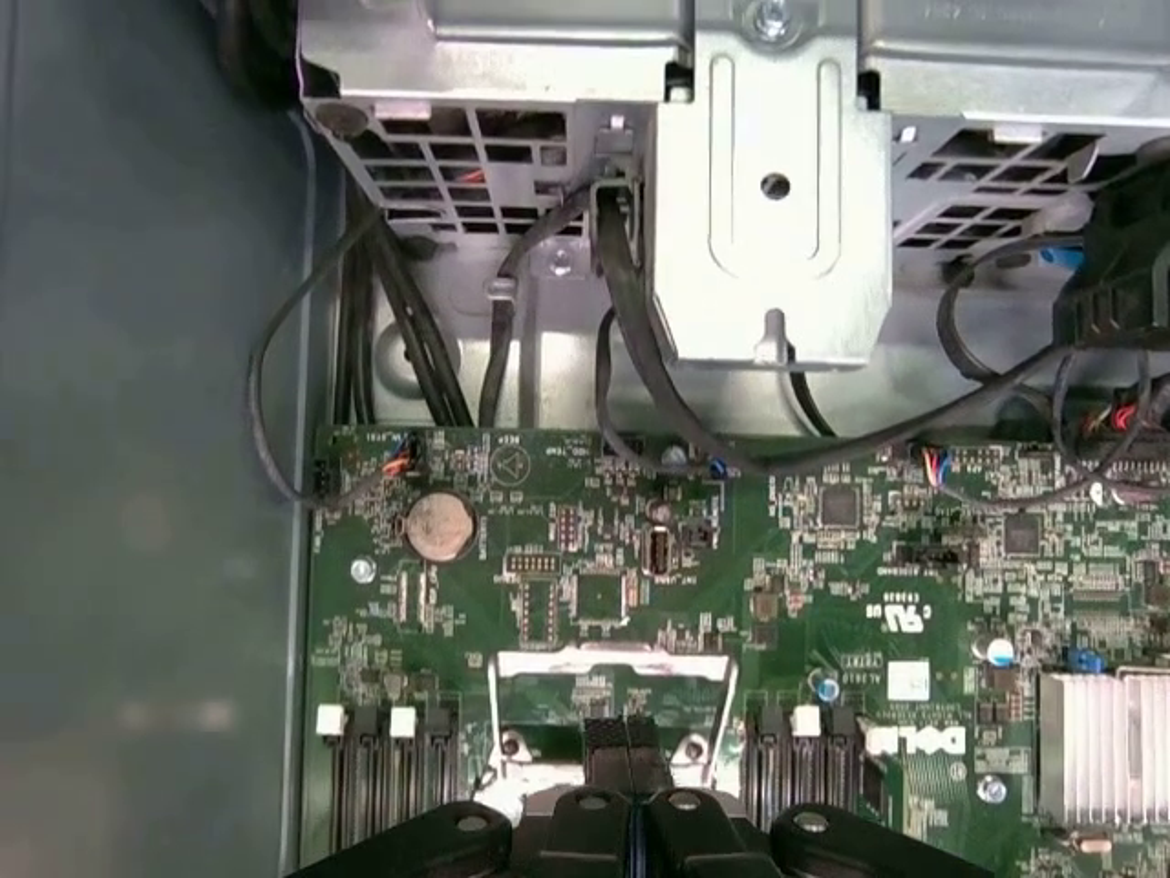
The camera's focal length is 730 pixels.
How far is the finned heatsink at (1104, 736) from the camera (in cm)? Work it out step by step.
True size ≈ 4.3 cm
Endpoints: (1104, 675), (1104, 824)
Apparent size = 824 - 675 = 149 px
Distance from the camera = focal length * true size / apparent size = 730 * 4.3 / 149 = 21.1 cm
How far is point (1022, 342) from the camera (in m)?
0.242
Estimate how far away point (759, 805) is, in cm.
21.5
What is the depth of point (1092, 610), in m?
0.225
